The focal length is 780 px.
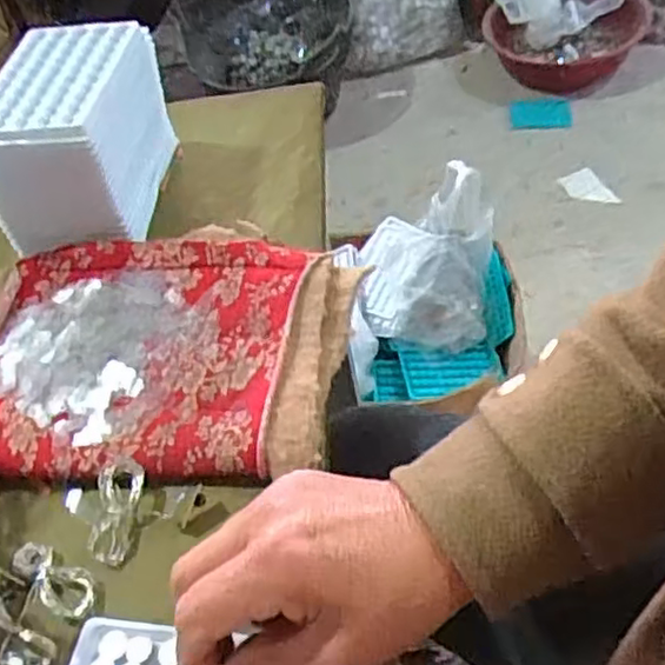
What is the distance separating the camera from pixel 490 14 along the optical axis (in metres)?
1.731

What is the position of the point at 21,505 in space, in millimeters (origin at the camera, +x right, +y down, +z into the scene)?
(-167, 93, 414)

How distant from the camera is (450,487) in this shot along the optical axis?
11.89 inches

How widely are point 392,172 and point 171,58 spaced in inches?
25.47

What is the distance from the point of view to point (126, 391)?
1.429ft

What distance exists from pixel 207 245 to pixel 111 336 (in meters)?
0.082

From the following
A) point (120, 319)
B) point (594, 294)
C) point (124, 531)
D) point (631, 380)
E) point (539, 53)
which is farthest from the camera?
point (539, 53)

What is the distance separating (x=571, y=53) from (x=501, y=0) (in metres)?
0.197

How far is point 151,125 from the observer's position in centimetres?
56.5

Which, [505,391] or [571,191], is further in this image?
[571,191]

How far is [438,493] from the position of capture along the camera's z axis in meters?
0.303

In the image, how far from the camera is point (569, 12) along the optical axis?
5.681 ft

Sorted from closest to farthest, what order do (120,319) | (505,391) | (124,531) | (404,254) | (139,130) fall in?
(505,391)
(124,531)
(120,319)
(139,130)
(404,254)

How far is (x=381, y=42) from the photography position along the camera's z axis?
1.844m

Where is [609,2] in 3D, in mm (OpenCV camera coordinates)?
(613, -730, 1726)

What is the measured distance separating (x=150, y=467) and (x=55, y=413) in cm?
7.1

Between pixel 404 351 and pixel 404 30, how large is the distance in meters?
1.138

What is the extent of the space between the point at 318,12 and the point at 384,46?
174 millimetres

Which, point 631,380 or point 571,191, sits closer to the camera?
point 631,380

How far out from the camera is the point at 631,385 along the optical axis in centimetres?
29.7

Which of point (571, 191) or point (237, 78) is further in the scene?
point (237, 78)

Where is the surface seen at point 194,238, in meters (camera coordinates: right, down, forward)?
(-0.087, -0.059, 0.487)

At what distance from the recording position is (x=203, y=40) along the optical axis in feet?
5.816
